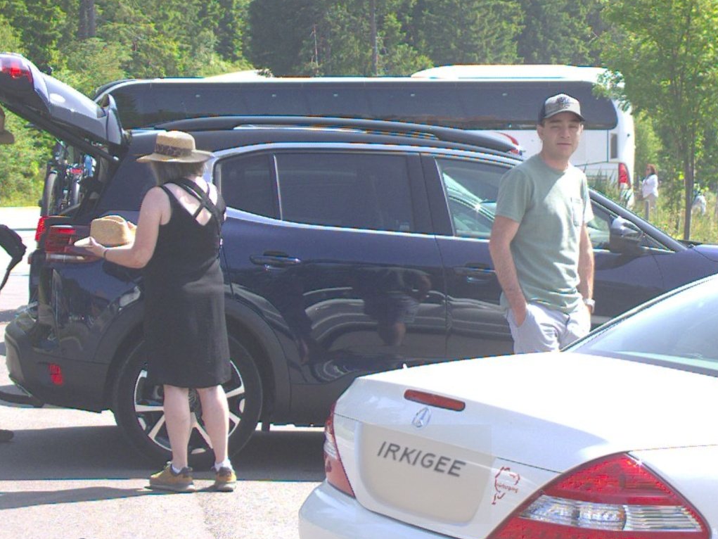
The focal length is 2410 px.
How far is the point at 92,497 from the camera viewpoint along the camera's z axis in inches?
412

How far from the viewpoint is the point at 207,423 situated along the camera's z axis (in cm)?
1082

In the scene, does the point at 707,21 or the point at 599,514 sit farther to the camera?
the point at 707,21

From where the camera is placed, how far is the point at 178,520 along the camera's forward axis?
989 cm

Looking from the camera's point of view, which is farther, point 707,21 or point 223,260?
point 707,21

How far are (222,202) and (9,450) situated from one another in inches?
91.5

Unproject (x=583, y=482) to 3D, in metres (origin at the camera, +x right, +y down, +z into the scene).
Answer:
(0.50, 0.48, 5.44)

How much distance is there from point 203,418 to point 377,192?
7.68 ft

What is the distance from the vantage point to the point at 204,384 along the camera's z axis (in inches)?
416

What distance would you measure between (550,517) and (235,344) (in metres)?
5.14

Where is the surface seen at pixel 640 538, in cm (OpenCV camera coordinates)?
(63, 60, 543)

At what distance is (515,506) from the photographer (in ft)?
18.4

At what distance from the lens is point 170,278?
1053cm

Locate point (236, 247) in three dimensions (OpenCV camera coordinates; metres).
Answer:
(-0.54, -0.10, 10.64)

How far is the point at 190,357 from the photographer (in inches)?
415

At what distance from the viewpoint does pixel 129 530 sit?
9.77 meters

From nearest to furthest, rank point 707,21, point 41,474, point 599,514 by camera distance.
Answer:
point 599,514 → point 41,474 → point 707,21

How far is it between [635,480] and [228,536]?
4360 millimetres

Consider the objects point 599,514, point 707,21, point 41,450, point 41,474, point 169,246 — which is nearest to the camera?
point 599,514

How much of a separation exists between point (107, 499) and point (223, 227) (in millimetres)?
1281

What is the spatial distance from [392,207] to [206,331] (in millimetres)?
2110

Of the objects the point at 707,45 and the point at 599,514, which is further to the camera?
the point at 707,45

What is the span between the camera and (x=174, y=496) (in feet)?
34.8
